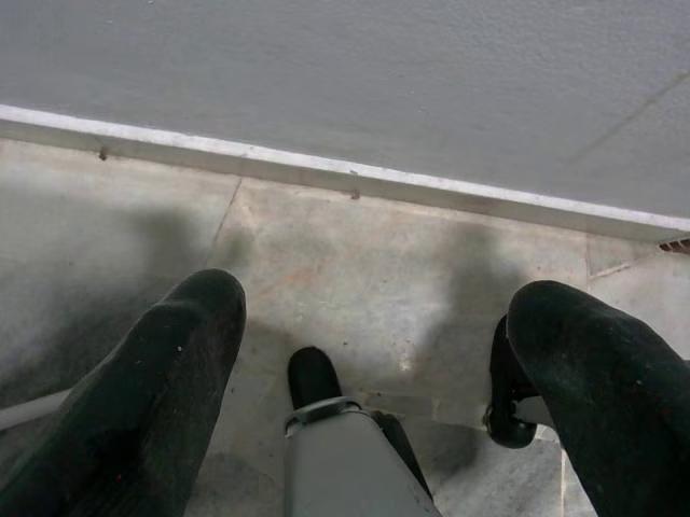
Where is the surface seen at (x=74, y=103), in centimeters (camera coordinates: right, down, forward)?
(-31.2, -17.4, 49.8)

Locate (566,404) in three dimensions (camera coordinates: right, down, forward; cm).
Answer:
(4.2, 2.8, 8.2)

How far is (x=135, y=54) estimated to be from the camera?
1.230 ft

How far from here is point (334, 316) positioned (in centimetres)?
63.7

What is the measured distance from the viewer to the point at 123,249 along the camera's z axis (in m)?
0.63

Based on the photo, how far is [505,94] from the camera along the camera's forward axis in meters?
0.35

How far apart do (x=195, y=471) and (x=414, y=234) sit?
59.7cm

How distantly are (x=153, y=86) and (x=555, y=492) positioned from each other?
2.431 feet

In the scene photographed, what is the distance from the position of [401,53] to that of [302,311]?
404 millimetres

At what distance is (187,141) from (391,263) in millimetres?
327

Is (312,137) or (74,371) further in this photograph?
(74,371)

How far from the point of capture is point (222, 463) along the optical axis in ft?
1.98

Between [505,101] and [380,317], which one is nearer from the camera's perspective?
[505,101]

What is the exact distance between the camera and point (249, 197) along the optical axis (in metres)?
0.65

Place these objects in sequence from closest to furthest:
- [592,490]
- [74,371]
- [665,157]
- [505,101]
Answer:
[592,490] < [505,101] < [665,157] < [74,371]

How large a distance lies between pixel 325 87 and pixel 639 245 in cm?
58.8

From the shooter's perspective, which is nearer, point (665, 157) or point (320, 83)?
point (320, 83)

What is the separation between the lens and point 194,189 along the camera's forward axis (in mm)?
641

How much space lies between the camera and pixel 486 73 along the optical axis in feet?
1.08

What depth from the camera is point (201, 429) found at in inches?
2.99

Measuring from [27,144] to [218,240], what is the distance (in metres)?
0.31

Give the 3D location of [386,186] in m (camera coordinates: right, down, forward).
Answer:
(0.054, -0.094, 0.600)

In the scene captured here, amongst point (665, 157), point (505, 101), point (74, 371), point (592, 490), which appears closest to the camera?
point (592, 490)
